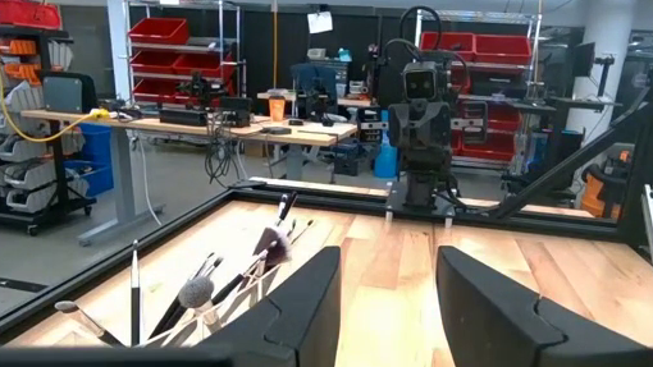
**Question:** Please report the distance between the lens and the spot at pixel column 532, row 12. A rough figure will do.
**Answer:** Roughly 4.3 m

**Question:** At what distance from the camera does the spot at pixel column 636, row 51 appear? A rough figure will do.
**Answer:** Roughly 4.1 m

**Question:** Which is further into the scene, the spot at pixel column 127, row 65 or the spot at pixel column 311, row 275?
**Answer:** The spot at pixel column 127, row 65

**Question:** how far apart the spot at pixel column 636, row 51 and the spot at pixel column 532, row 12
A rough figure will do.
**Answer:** Roughly 1.2 m

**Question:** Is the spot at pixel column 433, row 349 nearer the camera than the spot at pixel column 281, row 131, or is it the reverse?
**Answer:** The spot at pixel column 433, row 349

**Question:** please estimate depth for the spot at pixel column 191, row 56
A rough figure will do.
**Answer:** Roughly 4.7 m

